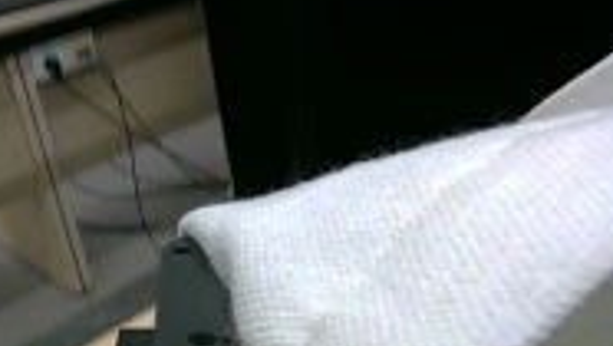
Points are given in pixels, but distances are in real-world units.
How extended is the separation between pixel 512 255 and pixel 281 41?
4.926ft

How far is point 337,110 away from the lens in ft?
4.847

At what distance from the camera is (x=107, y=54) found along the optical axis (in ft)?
5.906

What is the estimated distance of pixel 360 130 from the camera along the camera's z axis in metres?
1.451

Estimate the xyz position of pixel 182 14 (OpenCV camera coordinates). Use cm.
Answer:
(-34.1, -42.6, 195.6)

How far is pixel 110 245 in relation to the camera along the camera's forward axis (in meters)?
2.122

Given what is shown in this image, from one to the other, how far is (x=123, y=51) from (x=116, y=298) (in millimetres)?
651

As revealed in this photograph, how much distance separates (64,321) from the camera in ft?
5.778

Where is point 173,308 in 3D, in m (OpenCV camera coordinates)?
(-0.017, 0.017, 0.087)

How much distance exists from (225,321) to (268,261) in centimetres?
1.0

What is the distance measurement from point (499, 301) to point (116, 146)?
1900mm

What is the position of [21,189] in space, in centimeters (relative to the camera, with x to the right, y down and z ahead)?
(-70.2, 3.8, 168.7)

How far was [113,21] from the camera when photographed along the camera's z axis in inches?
69.20

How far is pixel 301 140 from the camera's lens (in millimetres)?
1569

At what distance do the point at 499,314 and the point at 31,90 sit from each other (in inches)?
67.43

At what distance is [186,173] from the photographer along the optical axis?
2.332 m

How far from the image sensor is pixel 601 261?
0.073 metres
